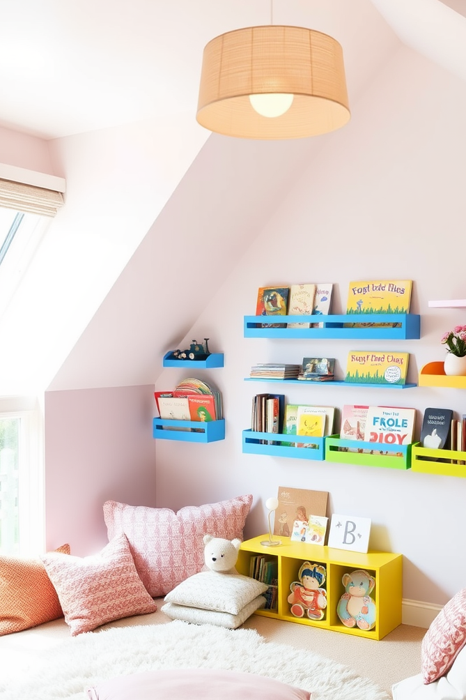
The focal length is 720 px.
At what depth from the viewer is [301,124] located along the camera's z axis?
2.05 meters

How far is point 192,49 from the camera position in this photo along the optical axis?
274 cm

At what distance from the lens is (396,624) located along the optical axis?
10.9 feet

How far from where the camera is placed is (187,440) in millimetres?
4075

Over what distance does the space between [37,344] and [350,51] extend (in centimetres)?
206

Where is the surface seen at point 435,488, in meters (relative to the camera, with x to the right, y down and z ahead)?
(0.94, 0.64, 3.27)

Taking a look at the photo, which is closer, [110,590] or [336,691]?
[336,691]

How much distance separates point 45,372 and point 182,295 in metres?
0.81

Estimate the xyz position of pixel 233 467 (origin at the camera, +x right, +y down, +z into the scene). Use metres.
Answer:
(0.00, 0.66, 4.00)

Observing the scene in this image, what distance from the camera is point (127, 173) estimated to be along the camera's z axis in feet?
11.3

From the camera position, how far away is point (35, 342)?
378 centimetres

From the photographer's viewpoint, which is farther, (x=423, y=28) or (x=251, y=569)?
(x=251, y=569)

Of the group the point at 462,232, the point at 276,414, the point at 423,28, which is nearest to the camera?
the point at 423,28

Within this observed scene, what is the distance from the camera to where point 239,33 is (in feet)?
5.60

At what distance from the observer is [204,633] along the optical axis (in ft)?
9.98

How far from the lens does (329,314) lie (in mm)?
3565

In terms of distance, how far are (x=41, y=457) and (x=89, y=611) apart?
0.82 m

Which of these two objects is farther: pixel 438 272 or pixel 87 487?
pixel 87 487

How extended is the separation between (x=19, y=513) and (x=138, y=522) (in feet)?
1.96

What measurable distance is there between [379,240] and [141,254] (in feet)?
3.72

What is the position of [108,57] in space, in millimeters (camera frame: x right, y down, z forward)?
(-465, -1095, 2781)

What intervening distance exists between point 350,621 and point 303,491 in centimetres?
70

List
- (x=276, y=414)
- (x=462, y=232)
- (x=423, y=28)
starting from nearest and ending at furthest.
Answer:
(x=423, y=28)
(x=462, y=232)
(x=276, y=414)
